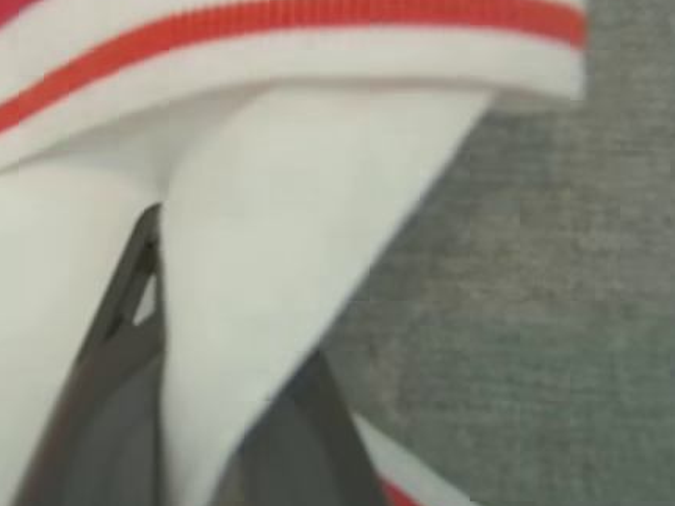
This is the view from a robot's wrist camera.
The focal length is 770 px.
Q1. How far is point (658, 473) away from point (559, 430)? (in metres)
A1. 0.011

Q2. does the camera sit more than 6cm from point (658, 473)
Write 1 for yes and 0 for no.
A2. 1

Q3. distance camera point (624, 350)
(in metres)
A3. 0.102

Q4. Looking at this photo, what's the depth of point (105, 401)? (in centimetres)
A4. 7.1

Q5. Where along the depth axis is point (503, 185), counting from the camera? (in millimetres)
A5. 102

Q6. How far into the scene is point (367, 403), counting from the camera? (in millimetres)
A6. 103

